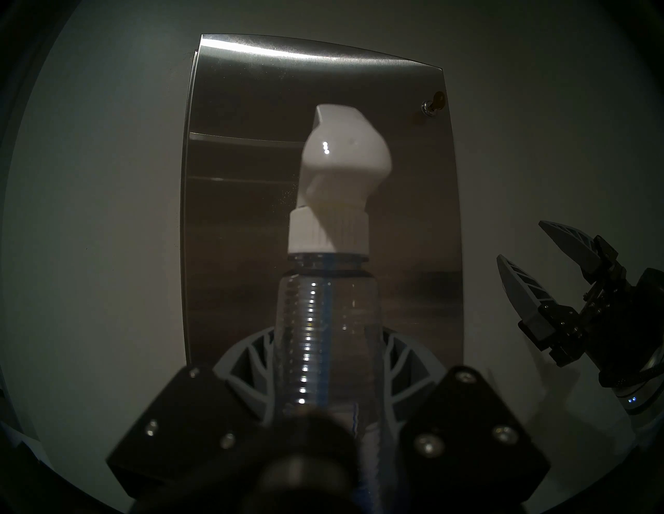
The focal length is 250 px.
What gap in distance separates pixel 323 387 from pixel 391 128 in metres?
0.282

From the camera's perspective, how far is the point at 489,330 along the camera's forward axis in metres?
0.376

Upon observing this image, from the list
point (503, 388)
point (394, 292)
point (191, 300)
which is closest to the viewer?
point (191, 300)

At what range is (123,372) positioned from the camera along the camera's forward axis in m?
0.247

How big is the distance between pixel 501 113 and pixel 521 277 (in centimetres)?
36.4

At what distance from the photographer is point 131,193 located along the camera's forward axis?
25.4 cm

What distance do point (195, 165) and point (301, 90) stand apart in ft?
0.442

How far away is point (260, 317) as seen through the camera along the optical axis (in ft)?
0.782

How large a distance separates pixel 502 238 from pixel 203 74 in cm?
46.7

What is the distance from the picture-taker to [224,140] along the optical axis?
232mm

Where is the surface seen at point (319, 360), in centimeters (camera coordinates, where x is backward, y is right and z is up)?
(-8.8, -0.4, -3.6)

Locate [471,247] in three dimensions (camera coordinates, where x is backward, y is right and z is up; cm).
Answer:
(-37.1, 21.3, 1.7)

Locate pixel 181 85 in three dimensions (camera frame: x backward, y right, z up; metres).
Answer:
(-0.266, -0.182, 0.211)

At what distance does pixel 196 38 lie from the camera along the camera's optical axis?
0.271 metres

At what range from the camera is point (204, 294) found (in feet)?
0.742

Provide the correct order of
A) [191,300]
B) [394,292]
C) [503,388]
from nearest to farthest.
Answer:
[191,300], [394,292], [503,388]

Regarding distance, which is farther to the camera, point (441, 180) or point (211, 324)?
point (441, 180)

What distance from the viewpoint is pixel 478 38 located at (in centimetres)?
39.4

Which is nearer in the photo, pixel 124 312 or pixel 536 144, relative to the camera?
pixel 124 312

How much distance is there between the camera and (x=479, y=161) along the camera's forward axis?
0.379m

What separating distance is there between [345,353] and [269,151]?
8.61 inches

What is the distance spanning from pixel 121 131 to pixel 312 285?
0.330 metres

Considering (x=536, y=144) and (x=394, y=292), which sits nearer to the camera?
(x=394, y=292)
